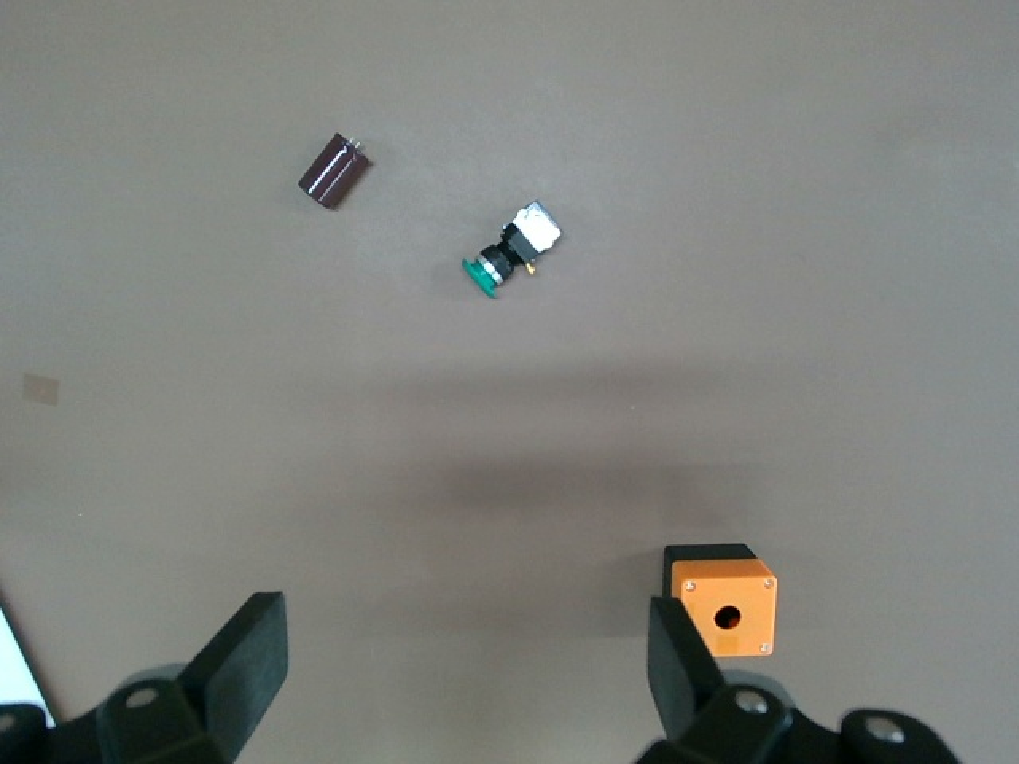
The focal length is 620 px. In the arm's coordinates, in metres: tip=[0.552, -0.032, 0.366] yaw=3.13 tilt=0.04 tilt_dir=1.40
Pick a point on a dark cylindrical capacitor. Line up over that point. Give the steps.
Dark cylindrical capacitor: at (341, 163)
Where the gripper would land: (499, 388)
Offset right in the image ≈ -0.117 m
Offset up in the image ≈ 0.183 m
Image right, in the arm's axes = (cos(yaw), sin(yaw)) = (cos(3.13), sin(3.13)) = (-1.000, 0.012)
Image up, in the arm's axes = (-sin(yaw), cos(yaw)) = (-0.012, -1.000)
Move = offset right × image right + offset up × image up = -0.117 × (-1.000, 0.012) + 0.183 × (-0.012, -1.000) = (0.115, -0.184) m
Goal = tip + move = (0.552, -0.032) + (0.115, -0.184) = (0.667, -0.216) m
Length of the move = √(0.115² + (-0.184)²) = 0.217 m
Lined up to begin with (within 0.02 m)? 0.217 ≥ 0.02, so no
